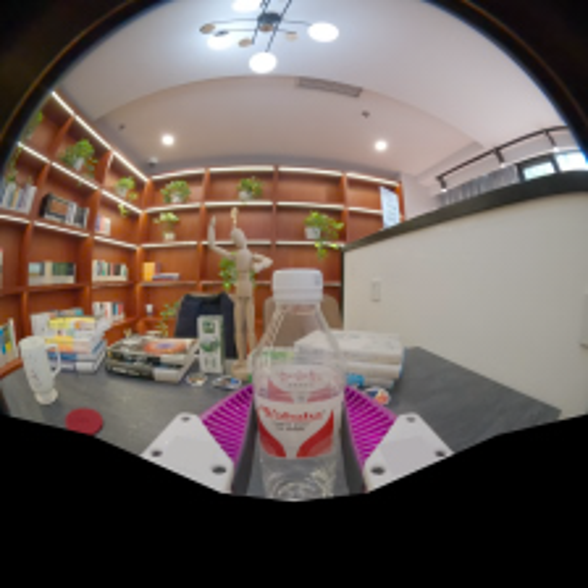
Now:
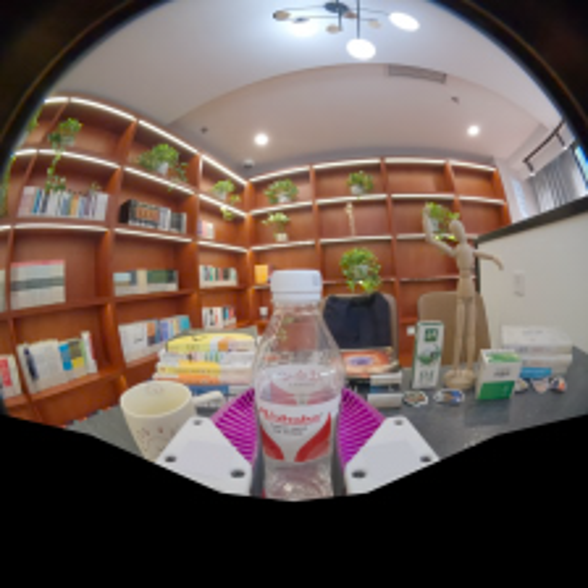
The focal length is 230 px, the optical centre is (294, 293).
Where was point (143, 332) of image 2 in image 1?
[45, 321]
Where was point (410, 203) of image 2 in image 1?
[296, 211]
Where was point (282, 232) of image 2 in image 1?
[170, 231]
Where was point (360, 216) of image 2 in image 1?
[245, 221]
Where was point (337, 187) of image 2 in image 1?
[227, 191]
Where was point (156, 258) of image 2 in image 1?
[60, 251]
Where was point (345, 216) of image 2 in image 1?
[229, 220]
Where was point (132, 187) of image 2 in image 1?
[53, 181]
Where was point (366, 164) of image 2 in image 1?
[259, 170]
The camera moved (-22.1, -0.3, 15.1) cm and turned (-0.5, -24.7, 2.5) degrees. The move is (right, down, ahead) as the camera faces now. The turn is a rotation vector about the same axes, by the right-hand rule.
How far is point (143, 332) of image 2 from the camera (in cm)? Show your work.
Same point in image 1: (45, 321)
Lens distortion: too large to triangulate
Depth ≈ 128.3 cm
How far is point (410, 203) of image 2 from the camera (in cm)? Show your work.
Same point in image 1: (296, 211)
Lens distortion: too large to triangulate
Depth ≈ 209.5 cm
